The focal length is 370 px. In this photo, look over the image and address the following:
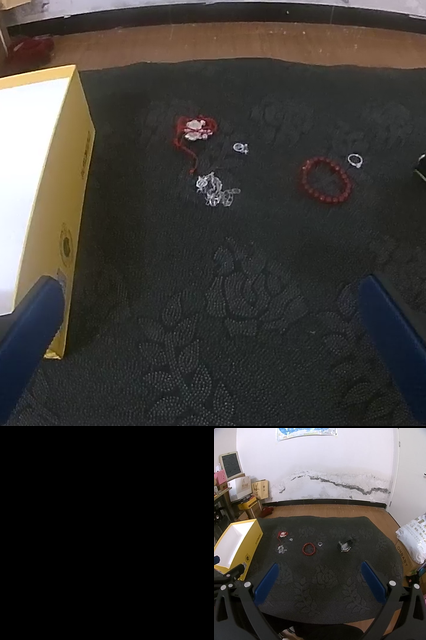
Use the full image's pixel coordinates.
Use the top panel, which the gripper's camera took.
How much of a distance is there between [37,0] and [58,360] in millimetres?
1758

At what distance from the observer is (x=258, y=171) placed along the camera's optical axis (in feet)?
1.39

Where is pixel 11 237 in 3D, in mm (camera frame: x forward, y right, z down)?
(368, -228, 32)

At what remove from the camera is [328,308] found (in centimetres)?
32.4

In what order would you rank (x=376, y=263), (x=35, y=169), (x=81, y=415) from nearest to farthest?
(x=81, y=415), (x=376, y=263), (x=35, y=169)

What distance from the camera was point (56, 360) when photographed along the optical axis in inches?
11.57

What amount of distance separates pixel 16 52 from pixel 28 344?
1.67 metres

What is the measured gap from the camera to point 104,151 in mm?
447

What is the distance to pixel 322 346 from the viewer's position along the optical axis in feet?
0.99

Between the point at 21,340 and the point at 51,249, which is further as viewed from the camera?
the point at 51,249

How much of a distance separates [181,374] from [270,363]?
7.7 cm

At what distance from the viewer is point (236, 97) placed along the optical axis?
50.8cm

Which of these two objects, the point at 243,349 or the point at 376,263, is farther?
the point at 376,263

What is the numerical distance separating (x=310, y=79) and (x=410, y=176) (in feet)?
0.75

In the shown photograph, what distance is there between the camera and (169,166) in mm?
431

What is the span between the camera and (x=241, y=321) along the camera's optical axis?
0.32 meters

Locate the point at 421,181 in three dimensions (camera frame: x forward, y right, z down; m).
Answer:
(0.409, 0.267, -0.034)
